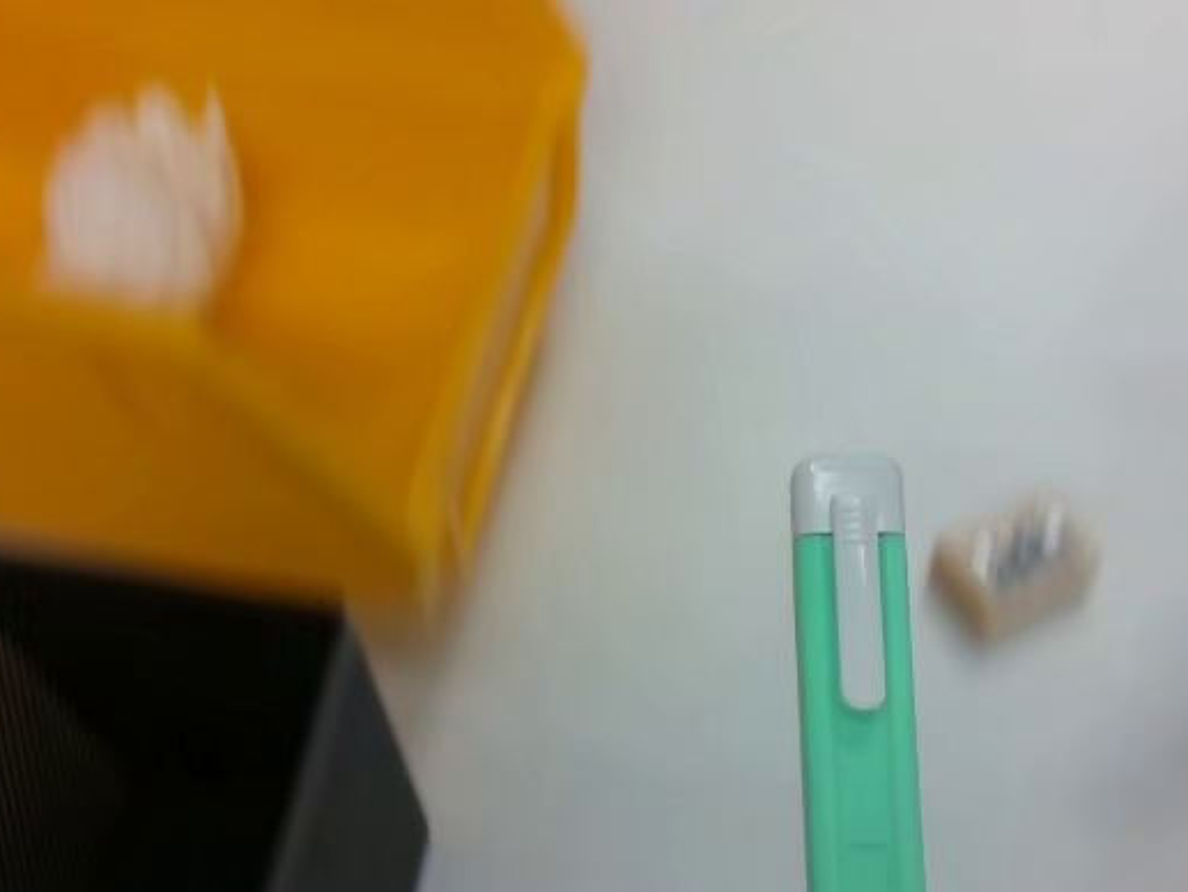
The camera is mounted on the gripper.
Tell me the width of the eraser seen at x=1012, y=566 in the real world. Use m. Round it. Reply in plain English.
To fit around the eraser seen at x=1012, y=566, the fingers should spread 0.04 m.
